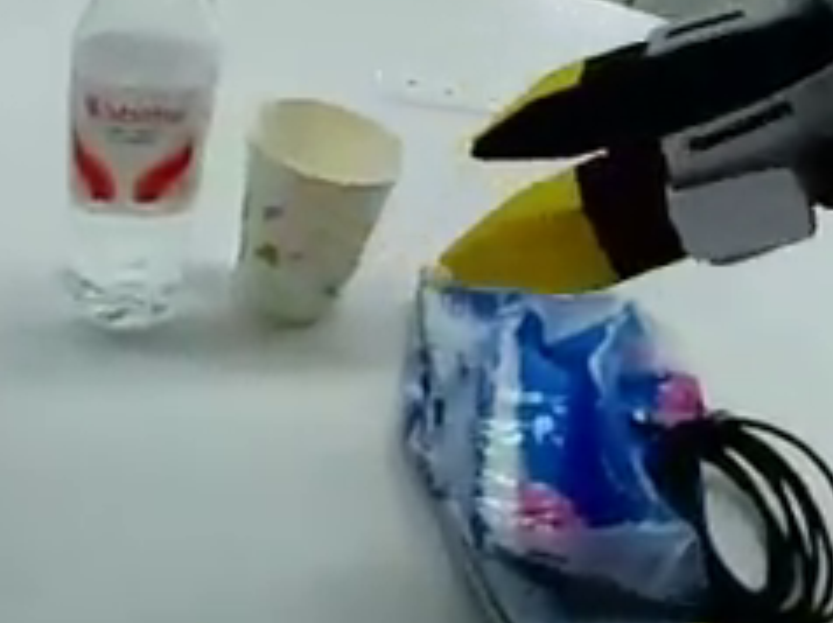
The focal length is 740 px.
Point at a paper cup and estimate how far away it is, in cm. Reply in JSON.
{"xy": [316, 250], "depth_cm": 30.0}
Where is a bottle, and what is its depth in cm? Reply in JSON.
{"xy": [145, 50], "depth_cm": 21.9}
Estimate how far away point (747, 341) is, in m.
0.442
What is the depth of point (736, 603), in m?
0.245
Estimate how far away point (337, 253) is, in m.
0.306
